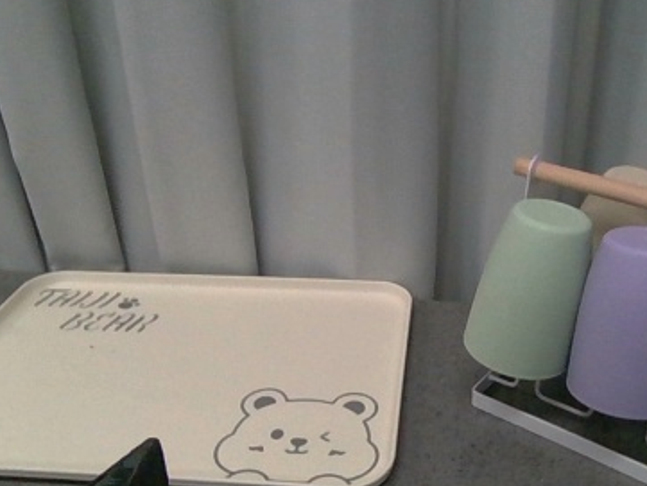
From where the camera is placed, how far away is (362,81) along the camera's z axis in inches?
23.28

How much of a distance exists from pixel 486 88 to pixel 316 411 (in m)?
0.30

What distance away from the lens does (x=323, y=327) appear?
2.101 feet

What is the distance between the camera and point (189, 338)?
641 mm

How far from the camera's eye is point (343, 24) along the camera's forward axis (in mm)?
572

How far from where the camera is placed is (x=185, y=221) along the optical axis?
2.251ft

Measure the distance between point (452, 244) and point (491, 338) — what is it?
21.9cm

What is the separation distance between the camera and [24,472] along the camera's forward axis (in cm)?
49.8

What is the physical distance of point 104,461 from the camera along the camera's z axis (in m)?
0.51

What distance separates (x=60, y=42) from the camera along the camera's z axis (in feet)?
2.09

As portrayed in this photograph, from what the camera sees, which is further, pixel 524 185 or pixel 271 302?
pixel 271 302

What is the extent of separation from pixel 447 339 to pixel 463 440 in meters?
0.13

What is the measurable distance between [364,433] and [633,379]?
0.19m

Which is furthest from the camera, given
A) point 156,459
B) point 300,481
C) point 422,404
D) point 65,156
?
point 65,156

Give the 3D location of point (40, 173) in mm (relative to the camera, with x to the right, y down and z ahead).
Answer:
(-259, -63, 688)

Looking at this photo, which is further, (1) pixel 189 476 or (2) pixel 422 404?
(2) pixel 422 404

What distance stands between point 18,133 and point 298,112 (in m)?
0.25

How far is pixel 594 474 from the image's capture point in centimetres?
45.8

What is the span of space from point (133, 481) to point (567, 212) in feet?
1.35

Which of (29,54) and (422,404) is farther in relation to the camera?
(29,54)

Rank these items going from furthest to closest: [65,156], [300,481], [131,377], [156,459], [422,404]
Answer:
1. [65,156]
2. [131,377]
3. [422,404]
4. [300,481]
5. [156,459]

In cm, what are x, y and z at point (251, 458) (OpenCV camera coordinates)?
(-5.0, 15.1, 49.5)

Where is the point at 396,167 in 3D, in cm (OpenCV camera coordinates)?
(6.6, -6.6, 63.6)
